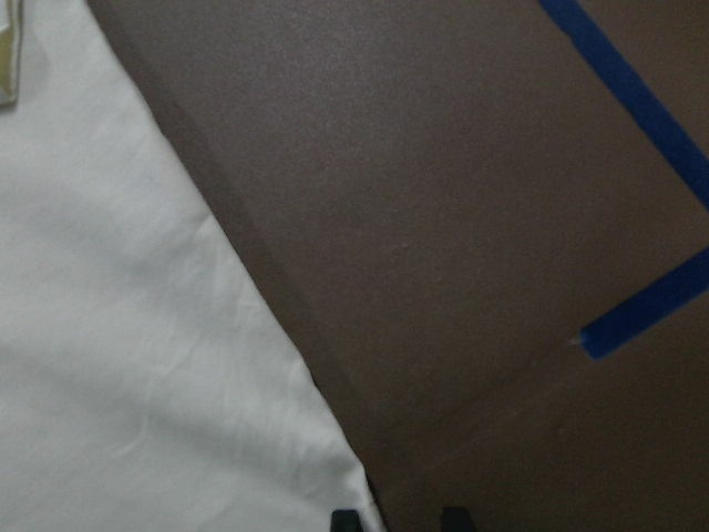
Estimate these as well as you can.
Depth to point column 98, row 478, please. Answer in inches. Format: JSON
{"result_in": 6.5}

What distance separates point column 69, row 68 from the camera? Answer in inches. Format: JSON
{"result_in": 7.6}

I'm checking: point column 255, row 467 further than 3 inches from the camera? Format: JSON
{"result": true}

